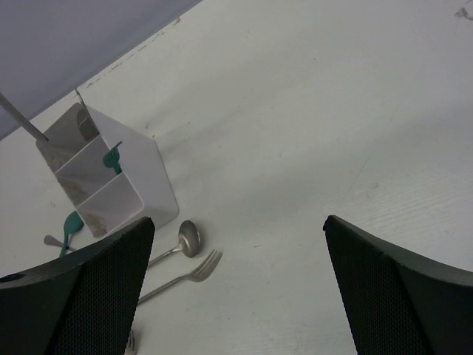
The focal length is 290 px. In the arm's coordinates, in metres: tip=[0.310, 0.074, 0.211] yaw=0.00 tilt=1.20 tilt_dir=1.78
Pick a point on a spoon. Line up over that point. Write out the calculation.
Spoon: at (189, 244)
Going straight down, the gripper lands at: (326, 242)
Error right in the image ≈ -0.169 m
Error up in the image ≈ 0.000 m
Image right, in the arm's axes = (cos(yaw), sin(yaw)) = (cos(0.00), sin(0.00)) = (1.000, 0.000)
Image up, in the arm's axes = (-sin(yaw), cos(yaw)) = (0.000, 1.000)
Move = error right · image right + error up · image up = -0.169 · (1.000, 0.000) + 0.000 · (0.000, 1.000) = (-0.169, 0.000) m
New position = tip + move = (0.310, 0.074) + (-0.169, 0.000) = (0.141, 0.074) m
Distance to move = √((-0.169)² + 0.000²) = 0.169 m
Lined up already (within 0.02 m)? 0.169 ≥ 0.02, so no
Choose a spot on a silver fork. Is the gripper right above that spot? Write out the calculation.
Silver fork: at (202, 271)
Going straight down, the gripper lands at: (326, 242)
Error right in the image ≈ -0.161 m
Error up in the image ≈ -0.034 m
Image right, in the arm's axes = (cos(yaw), sin(yaw)) = (cos(0.00), sin(0.00)) = (1.000, 0.000)
Image up, in the arm's axes = (-sin(yaw), cos(yaw)) = (0.000, 1.000)
Move = error right · image right + error up · image up = -0.161 · (1.000, 0.000) + (-0.034) · (0.000, 1.000) = (-0.161, -0.034) m
New position = tip + move = (0.310, 0.074) + (-0.161, -0.034) = (0.149, 0.040) m
Distance to move = √((-0.161)² + (-0.034)²) = 0.165 m
Lined up (within 0.02 m)? 0.165 ≥ 0.02, so no
